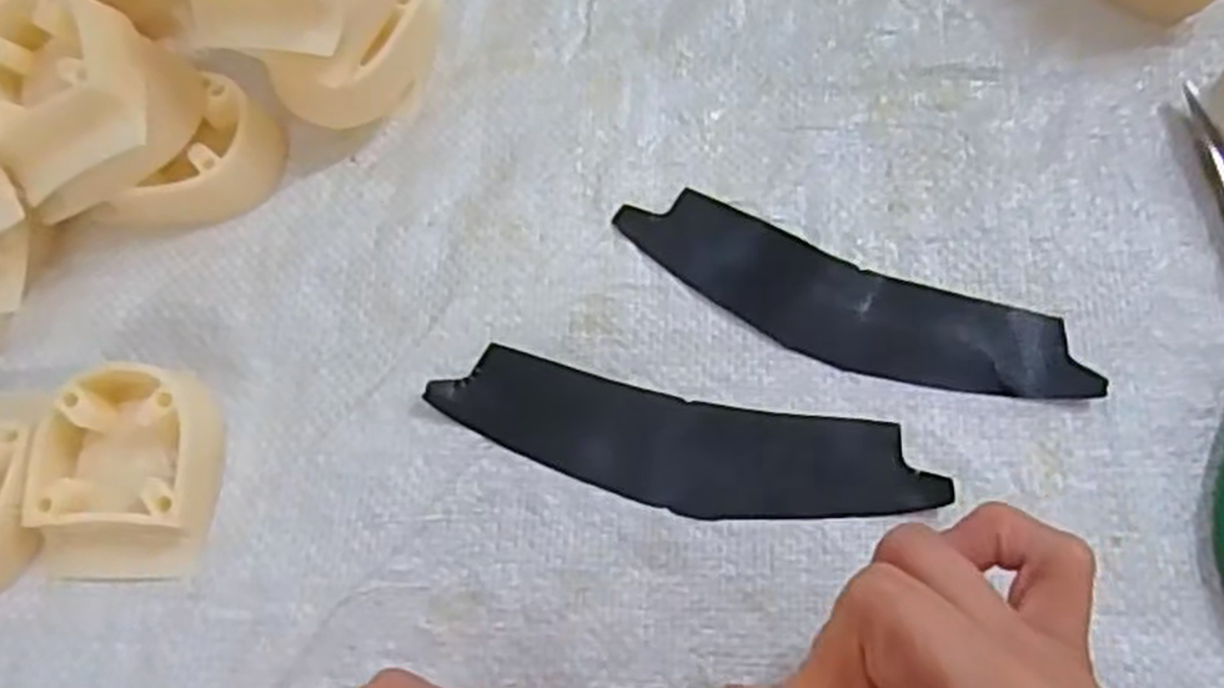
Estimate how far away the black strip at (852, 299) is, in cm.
30.1
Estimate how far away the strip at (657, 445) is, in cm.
28.7
